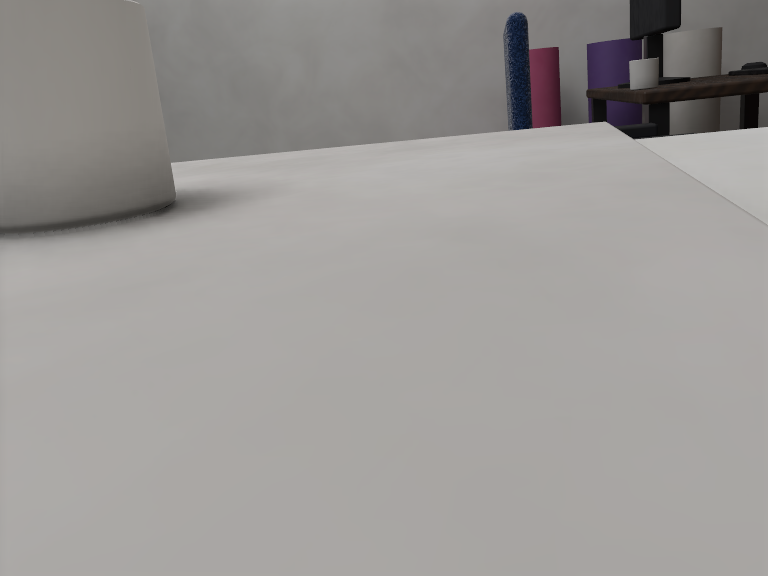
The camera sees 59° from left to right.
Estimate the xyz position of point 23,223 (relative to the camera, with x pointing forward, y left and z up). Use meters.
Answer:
(0.311, 0.166, 0.030)

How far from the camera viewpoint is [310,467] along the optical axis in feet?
0.28

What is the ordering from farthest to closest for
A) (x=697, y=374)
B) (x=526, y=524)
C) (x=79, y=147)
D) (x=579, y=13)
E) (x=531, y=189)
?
(x=579, y=13)
(x=79, y=147)
(x=531, y=189)
(x=697, y=374)
(x=526, y=524)

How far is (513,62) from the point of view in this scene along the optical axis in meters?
1.57

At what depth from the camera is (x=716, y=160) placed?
1.214 feet

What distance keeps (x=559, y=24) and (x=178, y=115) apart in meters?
2.25

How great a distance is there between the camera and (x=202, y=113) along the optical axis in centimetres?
403.5

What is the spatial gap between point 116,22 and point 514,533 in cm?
31.7

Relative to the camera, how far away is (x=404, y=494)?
7.6 centimetres

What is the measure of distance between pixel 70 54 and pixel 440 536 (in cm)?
30.0

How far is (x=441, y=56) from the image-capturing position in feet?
12.28

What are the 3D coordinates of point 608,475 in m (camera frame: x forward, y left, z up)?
(0.076, -0.025, -0.021)

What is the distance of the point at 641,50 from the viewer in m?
3.29

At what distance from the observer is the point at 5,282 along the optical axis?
21.4cm

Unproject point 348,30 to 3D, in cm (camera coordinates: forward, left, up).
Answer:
(377.7, 19.9, 144.0)

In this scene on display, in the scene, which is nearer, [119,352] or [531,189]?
[119,352]

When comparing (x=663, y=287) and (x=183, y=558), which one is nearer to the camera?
(x=183, y=558)

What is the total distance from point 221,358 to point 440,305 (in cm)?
4.6

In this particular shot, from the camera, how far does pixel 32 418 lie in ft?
0.35

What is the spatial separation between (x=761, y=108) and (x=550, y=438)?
4.13 meters

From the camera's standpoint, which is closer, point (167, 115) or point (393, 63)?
point (393, 63)

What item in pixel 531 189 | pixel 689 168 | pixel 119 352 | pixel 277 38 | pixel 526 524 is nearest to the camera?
pixel 526 524

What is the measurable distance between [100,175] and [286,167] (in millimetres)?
216
